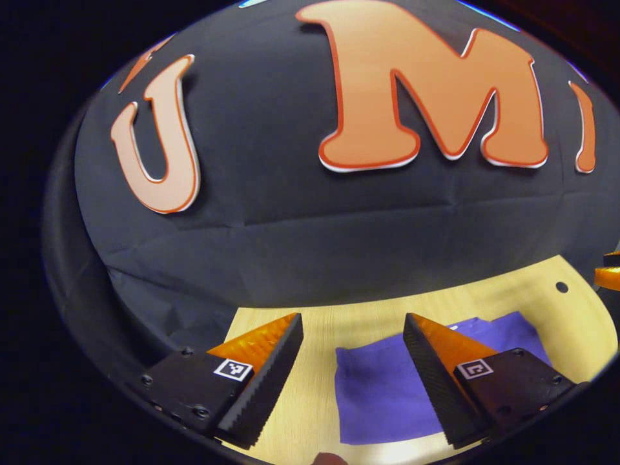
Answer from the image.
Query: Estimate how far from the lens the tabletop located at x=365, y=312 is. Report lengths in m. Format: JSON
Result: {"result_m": 0.468}
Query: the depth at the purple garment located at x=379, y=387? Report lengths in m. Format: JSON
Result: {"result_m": 0.276}
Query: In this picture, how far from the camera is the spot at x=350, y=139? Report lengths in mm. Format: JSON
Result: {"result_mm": 228}
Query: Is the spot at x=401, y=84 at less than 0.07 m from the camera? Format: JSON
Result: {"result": false}
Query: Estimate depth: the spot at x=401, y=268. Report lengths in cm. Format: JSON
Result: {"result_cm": 37.1}
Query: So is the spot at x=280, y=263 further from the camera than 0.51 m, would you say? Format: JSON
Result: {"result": false}
